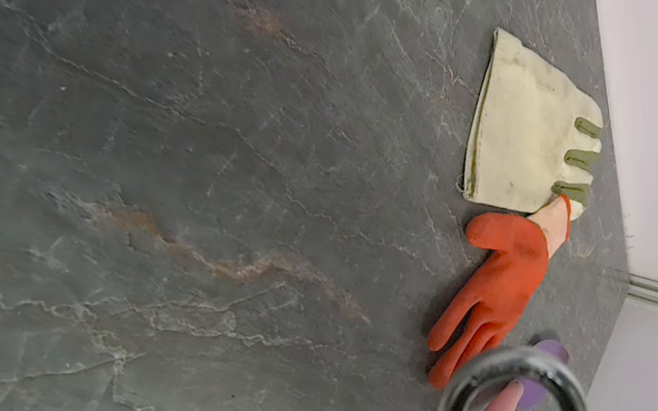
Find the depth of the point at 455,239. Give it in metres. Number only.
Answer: 0.415
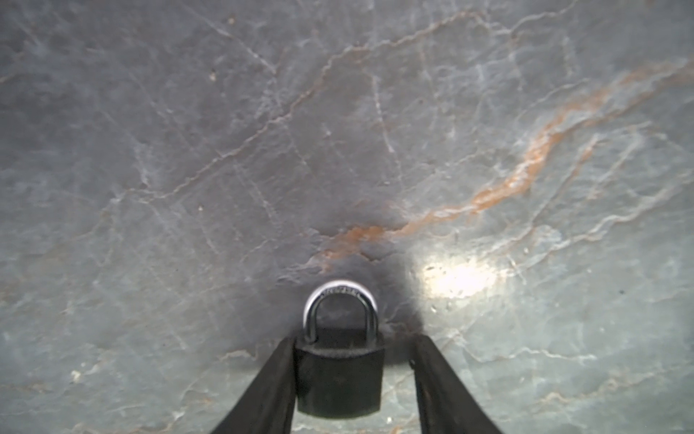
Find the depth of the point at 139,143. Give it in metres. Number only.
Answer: 0.079
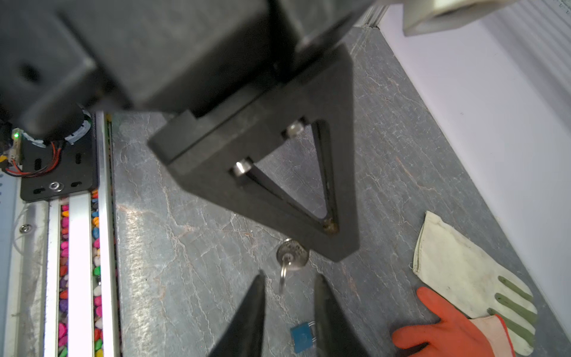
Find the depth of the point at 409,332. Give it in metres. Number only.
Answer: 0.296
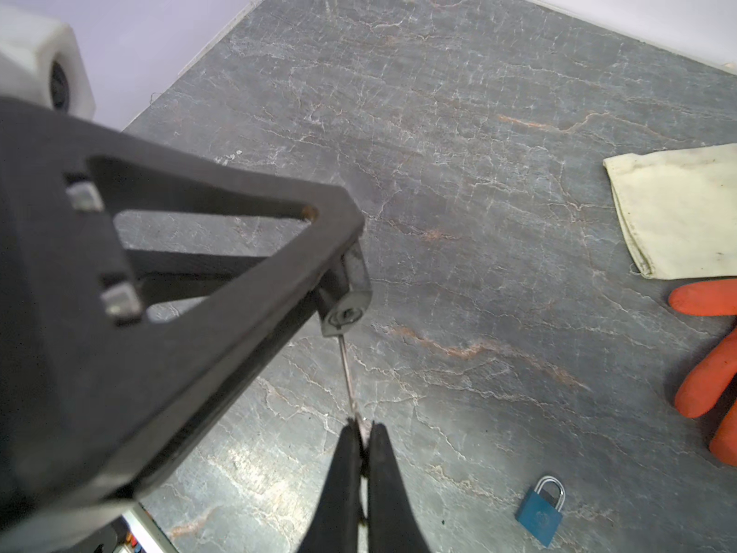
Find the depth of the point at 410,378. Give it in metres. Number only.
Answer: 0.285
